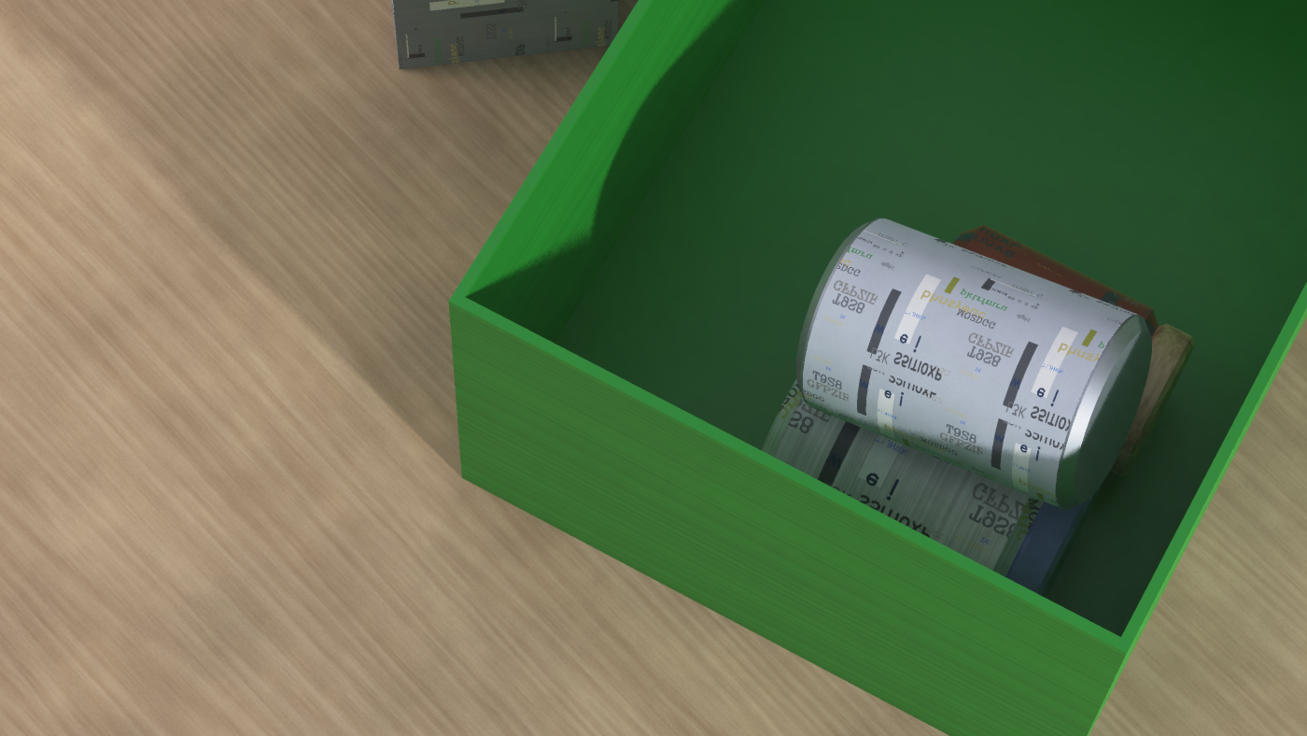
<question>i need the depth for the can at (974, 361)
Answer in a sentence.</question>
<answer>The distance from the camera to the can at (974, 361) is 1.20 m.</answer>
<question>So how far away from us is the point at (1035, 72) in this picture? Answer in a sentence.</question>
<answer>The distance from the camera to the point at (1035, 72) is 1.41 m.</answer>
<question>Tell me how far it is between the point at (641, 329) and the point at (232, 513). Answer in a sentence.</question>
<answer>A straight line from the point at (641, 329) to the point at (232, 513) would be 0.18 m long.</answer>
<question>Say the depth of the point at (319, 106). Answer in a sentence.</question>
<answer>The estimated depth of the point at (319, 106) from the camera is 1.40 m.</answer>
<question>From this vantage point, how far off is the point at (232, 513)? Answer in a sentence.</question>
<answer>In camera coordinates, the point at (232, 513) has a depth of 1.33 m.</answer>
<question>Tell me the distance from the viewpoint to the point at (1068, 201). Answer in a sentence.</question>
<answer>Along the camera's viewing axis, the point at (1068, 201) is 1.39 m out.</answer>
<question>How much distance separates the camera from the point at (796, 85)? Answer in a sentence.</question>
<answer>Seen from the camera, the point at (796, 85) lies at a depth of 1.41 m.</answer>
